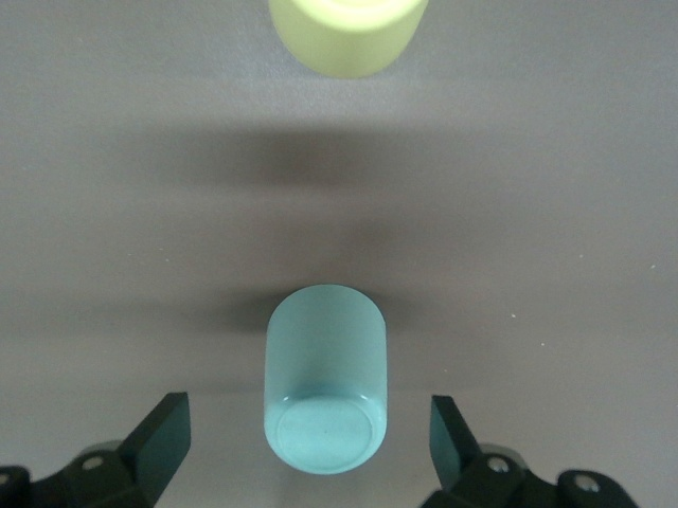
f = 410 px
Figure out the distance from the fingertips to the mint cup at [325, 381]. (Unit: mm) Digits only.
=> 15
